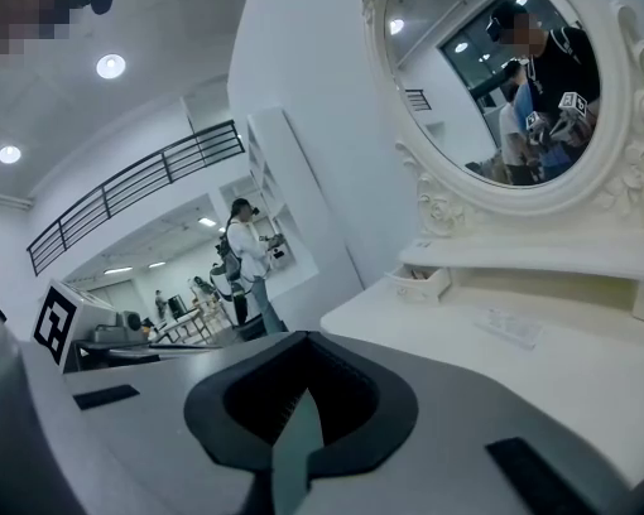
Guess how far the point at (x=294, y=70) is from the lens.
A) 56.8 inches B) 6.8 inches C) 13.9 inches D) 28.1 inches
=> D
Determine whether the point at (x=332, y=275) or the point at (x=438, y=319) is closer to the camera.
A) the point at (x=438, y=319) B) the point at (x=332, y=275)
=> A
Is the point at (x=164, y=121) at a shallower depth than the point at (x=413, y=330)?
A) No B) Yes
=> A
Estimate the distance from the camera to the point at (x=244, y=78).
A) 26.7 inches B) 54.8 inches C) 13.0 inches
=> B
What's the depth of the point at (x=389, y=335) in this frame?
A) 66.4 inches B) 16.6 inches C) 8.3 inches D) 33.2 inches
=> B
